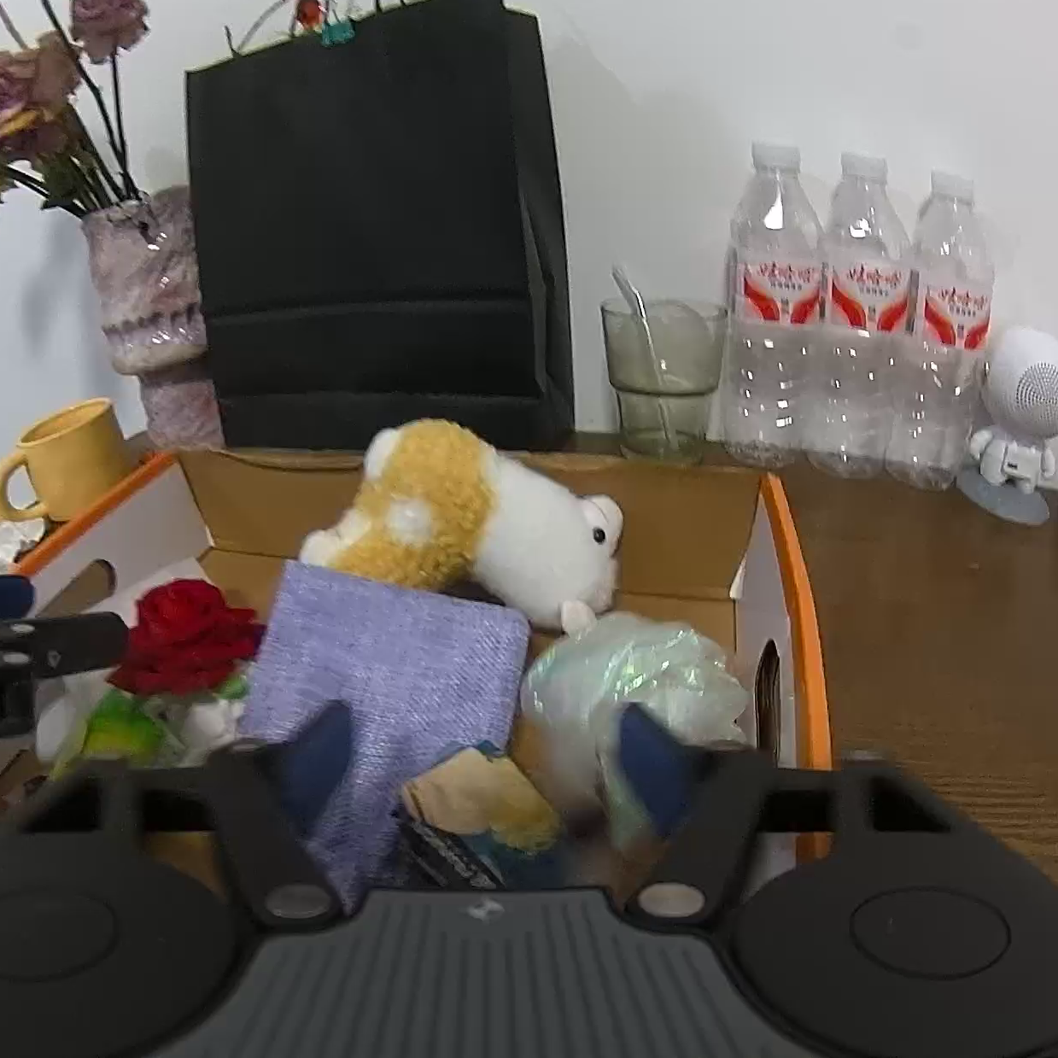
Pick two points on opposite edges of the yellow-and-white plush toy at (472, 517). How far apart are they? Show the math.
Physical span ~ 11.3 cm
Opposite edges: (360, 487), (615, 557)
Span in pixels = sqrt((615 - 360)**2 + (557 - 487)**2) = 264 px
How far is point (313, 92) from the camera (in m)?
0.31
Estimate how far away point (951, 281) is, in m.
0.30
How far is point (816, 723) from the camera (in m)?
0.14
